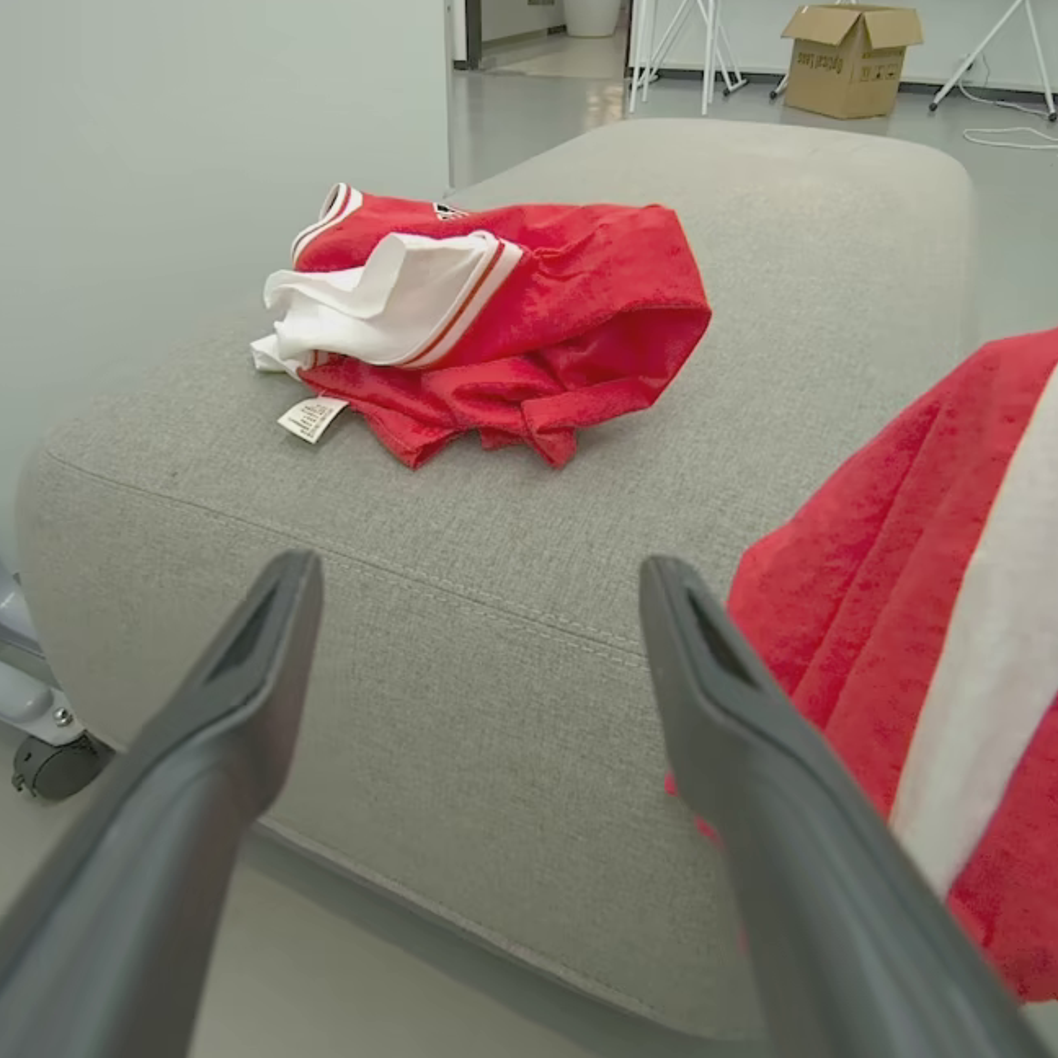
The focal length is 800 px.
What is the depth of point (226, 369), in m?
0.498
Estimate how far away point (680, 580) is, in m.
0.101
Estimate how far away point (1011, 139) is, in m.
2.626
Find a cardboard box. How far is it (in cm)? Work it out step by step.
Position in the image: (848, 56)
Endpoints: (792, 55), (904, 67)
Size in pixels = √((904 − 792)² + (67 − 55)²) = 113 px
Actual size ≈ 39.5 cm
Distance = focal length × actual size / size in pixels = 800 × 39.5 / 113 = 279.6 cm
